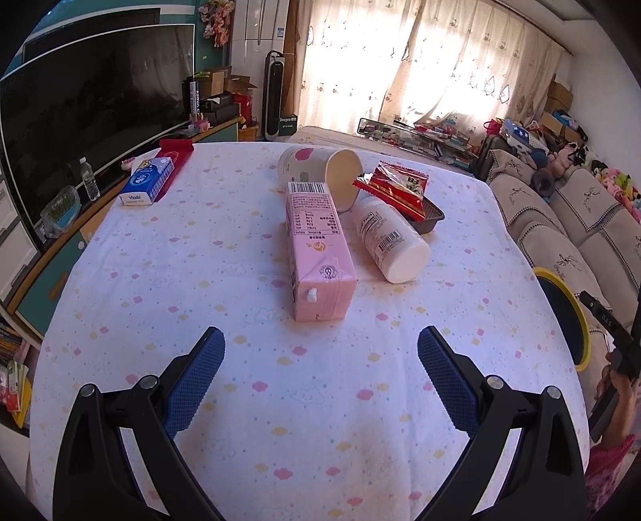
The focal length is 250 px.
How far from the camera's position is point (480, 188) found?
0.378m

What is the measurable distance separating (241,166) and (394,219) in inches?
9.35

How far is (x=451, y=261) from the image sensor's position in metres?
0.251

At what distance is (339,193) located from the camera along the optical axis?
0.259 meters

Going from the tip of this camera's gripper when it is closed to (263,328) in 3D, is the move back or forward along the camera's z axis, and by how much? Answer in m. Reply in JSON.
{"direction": "forward", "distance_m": 0.044}

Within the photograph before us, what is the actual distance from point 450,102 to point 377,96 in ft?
2.646

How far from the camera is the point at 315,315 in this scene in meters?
0.176

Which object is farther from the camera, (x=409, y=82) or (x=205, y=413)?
(x=409, y=82)

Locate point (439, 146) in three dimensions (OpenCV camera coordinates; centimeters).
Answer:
(121.5, -118.2, 205.4)

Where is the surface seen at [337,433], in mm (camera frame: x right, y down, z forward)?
(12, 107, 129)

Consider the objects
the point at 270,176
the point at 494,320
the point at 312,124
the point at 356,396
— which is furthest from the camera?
the point at 312,124

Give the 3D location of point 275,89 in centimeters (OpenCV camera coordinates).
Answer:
(-39.6, -161.0, 184.0)

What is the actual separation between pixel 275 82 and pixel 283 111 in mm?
442

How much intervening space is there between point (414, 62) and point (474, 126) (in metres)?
0.951

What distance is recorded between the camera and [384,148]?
2046mm

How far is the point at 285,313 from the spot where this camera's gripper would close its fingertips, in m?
0.061

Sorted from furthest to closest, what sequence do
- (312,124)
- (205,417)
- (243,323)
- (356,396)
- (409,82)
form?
(312,124), (409,82), (243,323), (356,396), (205,417)

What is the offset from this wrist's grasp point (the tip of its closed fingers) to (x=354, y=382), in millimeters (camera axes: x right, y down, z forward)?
(25, 46, 24)

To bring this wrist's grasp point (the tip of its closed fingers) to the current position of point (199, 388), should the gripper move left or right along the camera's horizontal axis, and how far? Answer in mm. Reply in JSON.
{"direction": "left", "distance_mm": 46}

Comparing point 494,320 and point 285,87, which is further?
point 285,87

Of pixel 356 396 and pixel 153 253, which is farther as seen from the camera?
pixel 153 253

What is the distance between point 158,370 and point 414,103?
115.79 inches

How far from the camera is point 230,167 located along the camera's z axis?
0.322 meters

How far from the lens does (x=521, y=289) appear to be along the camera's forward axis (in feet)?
0.784

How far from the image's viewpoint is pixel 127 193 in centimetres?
23.7

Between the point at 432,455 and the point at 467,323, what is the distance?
12.5 cm

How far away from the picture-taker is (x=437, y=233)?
0.928 feet
